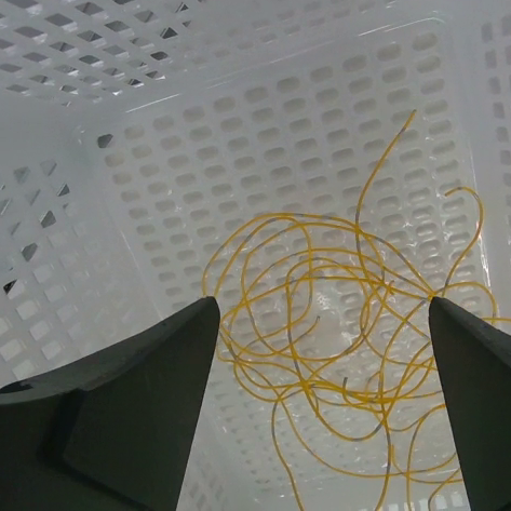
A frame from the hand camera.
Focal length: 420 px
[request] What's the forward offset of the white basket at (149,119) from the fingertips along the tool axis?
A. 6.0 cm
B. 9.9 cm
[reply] B
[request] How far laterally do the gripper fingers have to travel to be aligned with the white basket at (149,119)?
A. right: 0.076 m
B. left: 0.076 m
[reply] B
